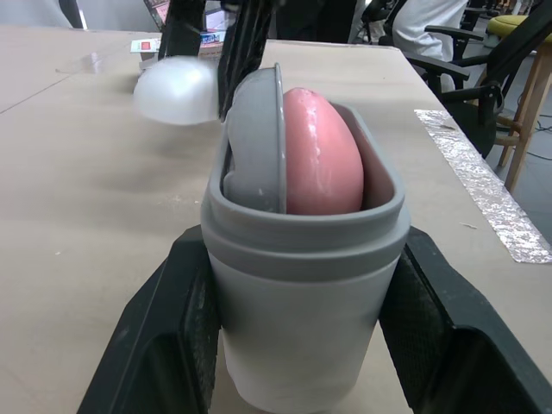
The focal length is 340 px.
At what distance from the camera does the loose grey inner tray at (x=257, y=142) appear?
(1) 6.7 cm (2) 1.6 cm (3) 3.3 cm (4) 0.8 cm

1

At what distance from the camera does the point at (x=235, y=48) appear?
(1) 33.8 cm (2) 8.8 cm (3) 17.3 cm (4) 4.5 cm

3

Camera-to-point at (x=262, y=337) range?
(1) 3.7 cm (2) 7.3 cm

2

